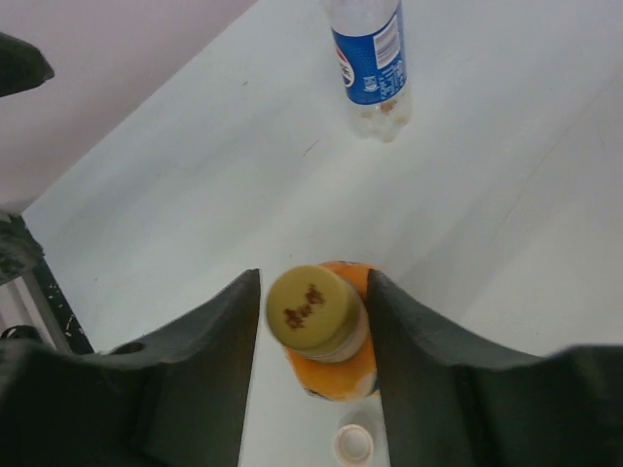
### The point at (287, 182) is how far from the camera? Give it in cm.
Approx. 40.7 cm

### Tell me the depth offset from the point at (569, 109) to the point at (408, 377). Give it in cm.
Approx. -27.3 cm

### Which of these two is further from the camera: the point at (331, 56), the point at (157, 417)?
The point at (331, 56)

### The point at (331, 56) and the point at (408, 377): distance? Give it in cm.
Approx. 44.8 cm

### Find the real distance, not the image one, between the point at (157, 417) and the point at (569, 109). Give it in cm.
Approx. 42.8 cm

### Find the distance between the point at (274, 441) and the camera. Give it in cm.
Approx. 31.6 cm

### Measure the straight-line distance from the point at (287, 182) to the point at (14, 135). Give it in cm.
Approx. 37.7 cm

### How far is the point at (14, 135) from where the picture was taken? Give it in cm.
Approx. 48.8 cm

